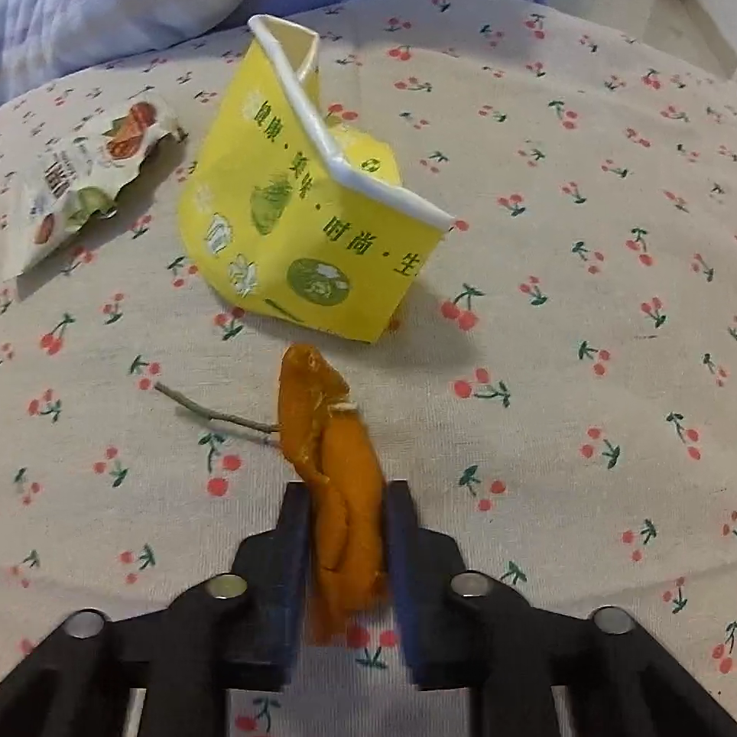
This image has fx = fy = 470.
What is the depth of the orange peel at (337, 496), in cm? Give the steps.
Real span ≈ 7.2 cm
Endpoints: (310, 345), (359, 613)
Span in the image = √((359 − 310)² + (613 − 345)²) = 272 px
Depth = focal length × real span ÷ span in the image = 470 × 7.2 ÷ 272 = 12.4 cm
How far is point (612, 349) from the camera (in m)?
0.141
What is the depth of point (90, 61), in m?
0.244
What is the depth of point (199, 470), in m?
0.133
